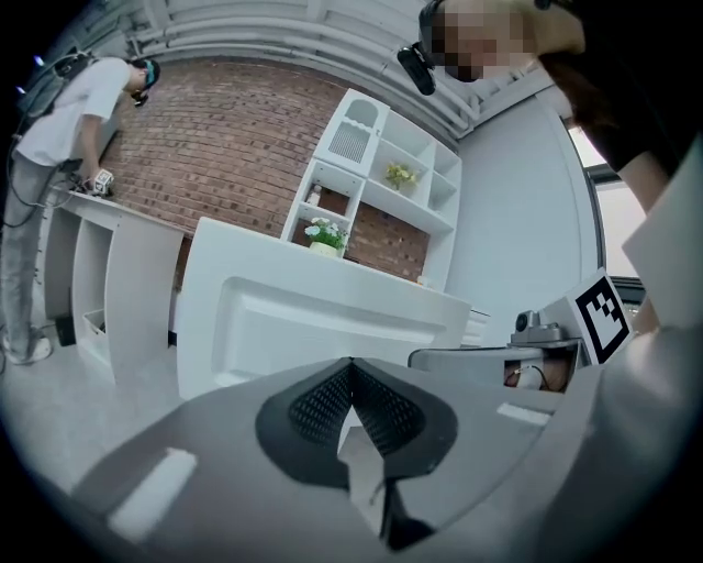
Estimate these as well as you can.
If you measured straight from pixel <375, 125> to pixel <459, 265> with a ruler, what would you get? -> Just about 123.0 cm.
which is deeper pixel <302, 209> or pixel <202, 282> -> Pixel <302, 209> is the more distant one.
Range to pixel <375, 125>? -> Roughly 77.3 cm from the viewpoint.
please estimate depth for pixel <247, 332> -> About 14.9 cm.
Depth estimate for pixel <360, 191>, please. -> Estimated at 78.5 cm.
